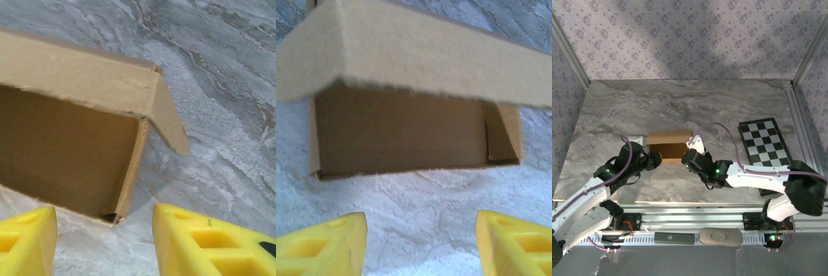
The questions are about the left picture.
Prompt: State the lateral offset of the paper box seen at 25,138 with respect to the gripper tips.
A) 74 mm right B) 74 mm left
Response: B

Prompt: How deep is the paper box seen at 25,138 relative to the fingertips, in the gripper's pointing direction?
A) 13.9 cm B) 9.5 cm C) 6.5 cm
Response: A

